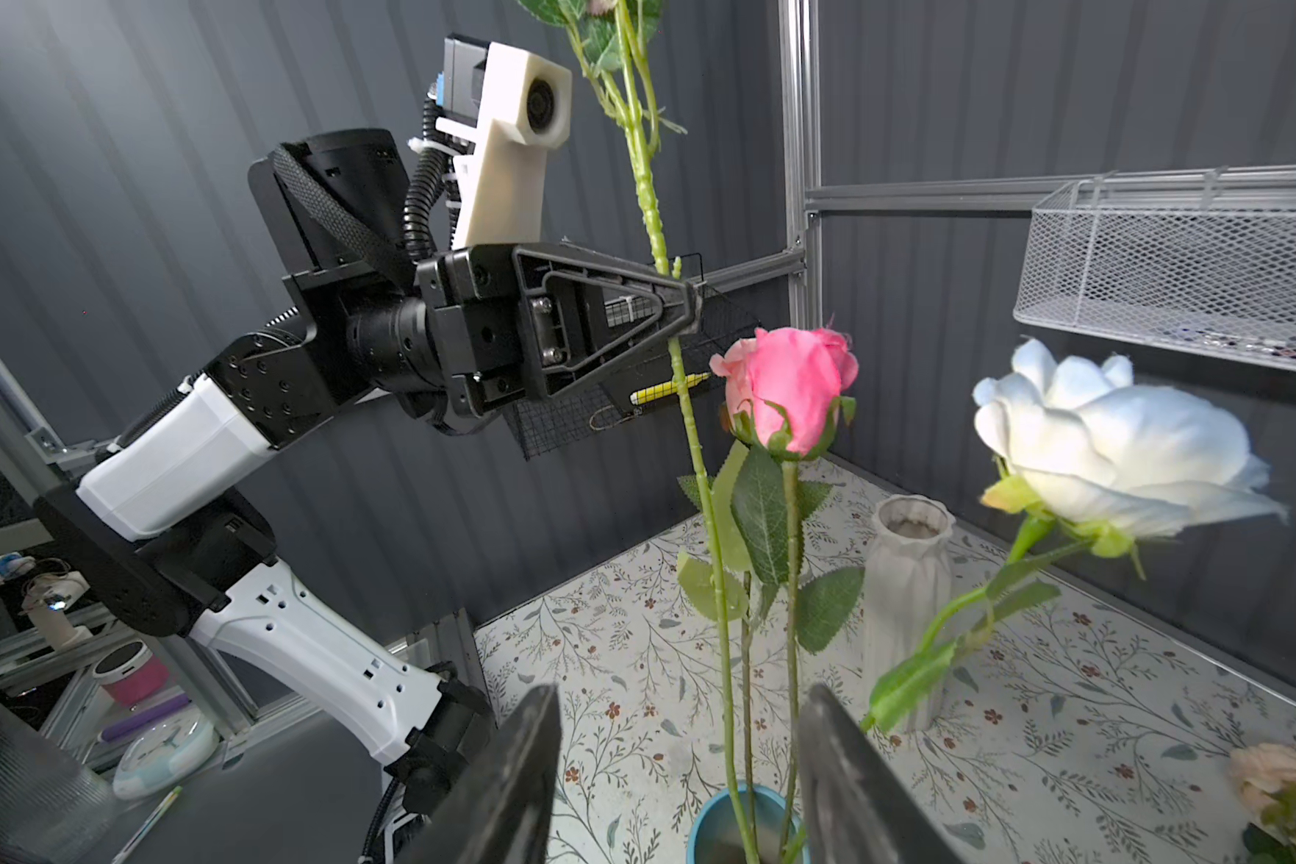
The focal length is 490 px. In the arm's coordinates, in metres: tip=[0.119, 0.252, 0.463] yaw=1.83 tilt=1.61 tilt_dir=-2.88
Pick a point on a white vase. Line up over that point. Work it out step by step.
White vase: at (908, 596)
Spot straight below the gripper: below the picture
Gap right in the picture ≈ 0.180 m
Gap up in the picture ≈ 0.286 m
Picture right, in the arm's axes = (cos(yaw), sin(yaw)) = (cos(1.83), sin(1.83)) = (-0.256, 0.967)
Picture up, in the arm's axes = (-sin(yaw), cos(yaw)) = (-0.967, -0.256)
Move = gap right * picture right + gap up * picture up = 0.180 * (-0.256, 0.967) + 0.286 * (-0.967, -0.256) = (-0.323, 0.101) m
Goal = tip + move = (0.119, 0.252) + (-0.323, 0.101) = (-0.204, 0.353) m
Distance to move = sqrt((-0.323)^2 + 0.101^2) = 0.338 m
Lined up before the move (within 0.02 m)? 0.338 >= 0.02, so no
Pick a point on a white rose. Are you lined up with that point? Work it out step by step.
White rose: at (1107, 451)
Spot straight below the gripper: below the picture
Gap right in the picture ≈ 0.130 m
Gap up in the picture ≈ 0.065 m
Picture right, in the arm's axes = (cos(yaw), sin(yaw)) = (cos(1.83), sin(1.83)) = (-0.256, 0.967)
Picture up, in the arm's axes = (-sin(yaw), cos(yaw)) = (-0.967, -0.256)
Move = gap right * picture right + gap up * picture up = 0.130 * (-0.256, 0.967) + 0.065 * (-0.967, -0.256) = (-0.096, 0.109) m
Goal = tip + move = (0.119, 0.252) + (-0.096, 0.109) = (0.023, 0.361) m
Distance to move = sqrt((-0.096)^2 + 0.109^2) = 0.145 m
Lined up (within 0.02 m)? 0.145 >= 0.02, so no
